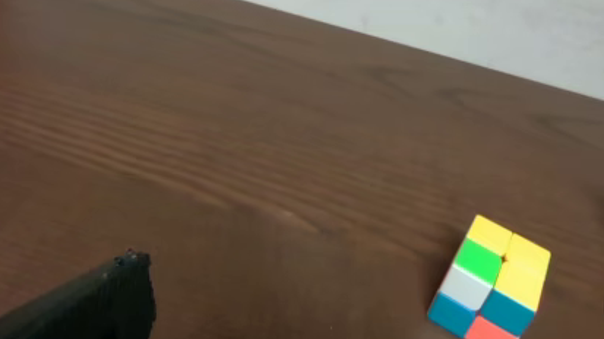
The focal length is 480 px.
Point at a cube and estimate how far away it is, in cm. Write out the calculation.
Position in the image: (484, 304)
Opposite edges: (451, 267), (536, 311)
Size in the image = sqrt((536 - 451)^2 + (311 - 267)^2) = 96 px
Actual size ≈ 4.9 cm
Distance from the camera = focal length * actual size / size in the image = 480 * 4.9 / 96 = 24.5 cm
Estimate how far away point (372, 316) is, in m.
0.28
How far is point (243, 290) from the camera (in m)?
0.27
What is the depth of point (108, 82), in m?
0.41
